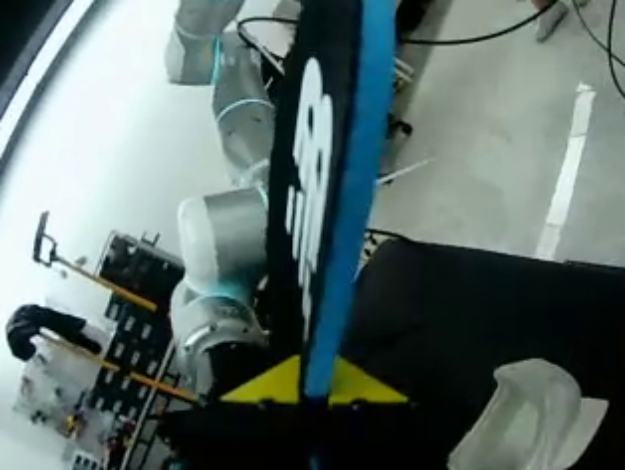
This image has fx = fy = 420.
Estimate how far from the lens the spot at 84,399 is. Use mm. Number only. 3132
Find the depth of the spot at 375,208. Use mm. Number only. 2670
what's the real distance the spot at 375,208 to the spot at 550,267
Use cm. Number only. 224.1
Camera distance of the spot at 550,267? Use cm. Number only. 44.3
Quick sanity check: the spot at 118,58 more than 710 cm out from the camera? No
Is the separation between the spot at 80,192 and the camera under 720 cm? Yes
